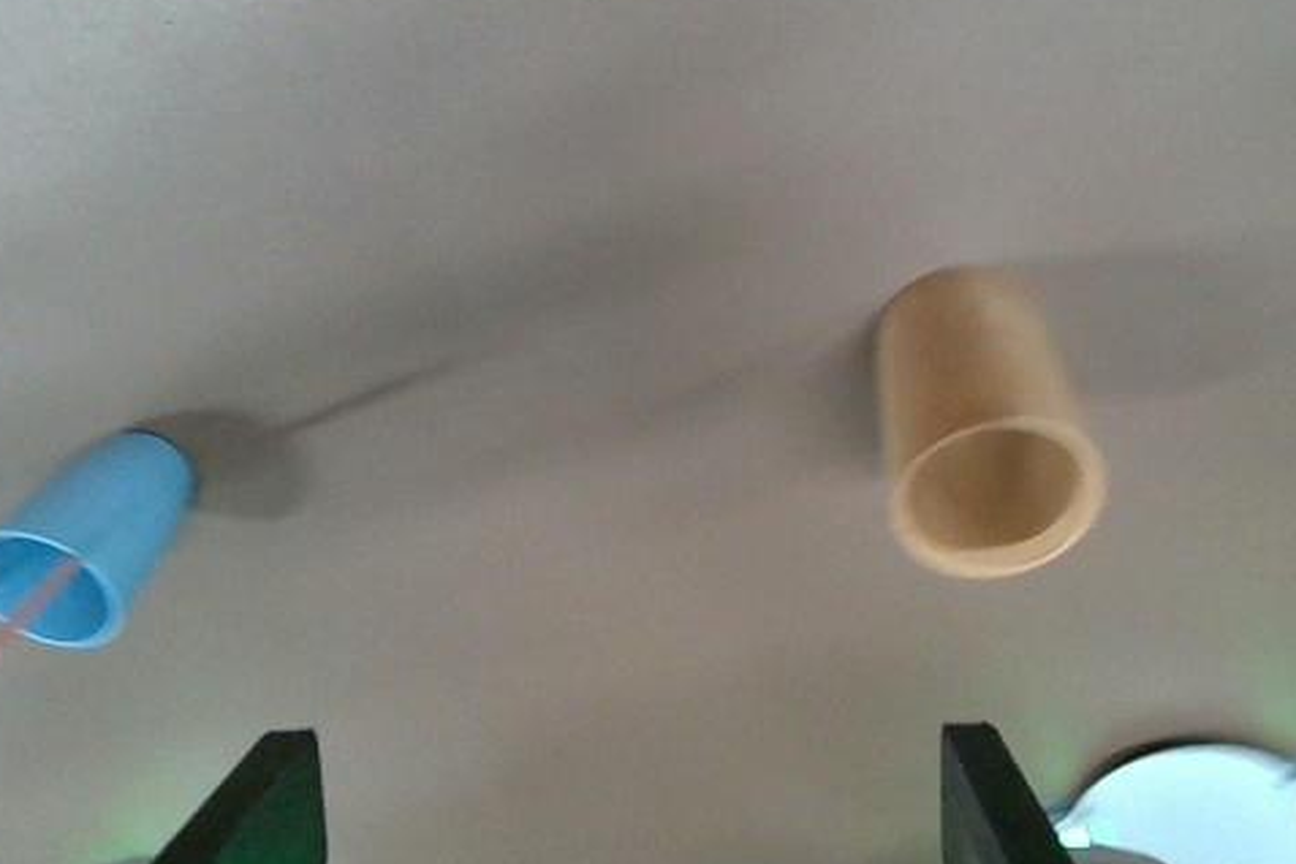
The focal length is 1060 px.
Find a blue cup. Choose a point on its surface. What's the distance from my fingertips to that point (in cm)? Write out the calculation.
Where the fingertips would meet: at (635, 737), depth ≈ 16.4 cm
Blue cup: at (110, 512), depth ≈ 54.4 cm
Ahead = object depth − fingertip depth = 54.4 − 16.4 = 38.0 cm
Right of the fingertips ≈ -29.9 cm
Down from the fingertips ≈ 2.2 cm
Distance = √(ahead² + right² + down²) = √(38.0² + (-29.9)² + 2.2²) = 48.4 cm
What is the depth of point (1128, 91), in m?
0.46
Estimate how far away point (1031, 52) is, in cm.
45.1
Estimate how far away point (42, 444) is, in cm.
61.9
